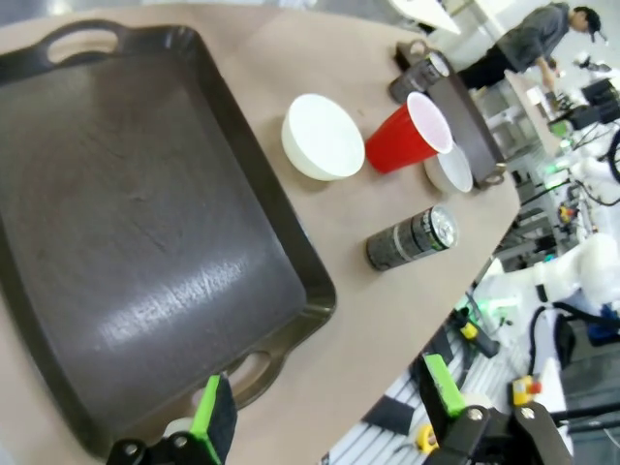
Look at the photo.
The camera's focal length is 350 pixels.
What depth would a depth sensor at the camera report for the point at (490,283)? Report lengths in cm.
around 90.0 cm
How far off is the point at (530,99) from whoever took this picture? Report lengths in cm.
around 197.9 cm
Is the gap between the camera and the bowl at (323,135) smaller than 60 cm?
yes
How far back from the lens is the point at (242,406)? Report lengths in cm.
around 26.3 cm
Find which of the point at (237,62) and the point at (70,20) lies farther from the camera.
the point at (237,62)
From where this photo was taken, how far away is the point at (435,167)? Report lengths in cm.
around 56.8 cm
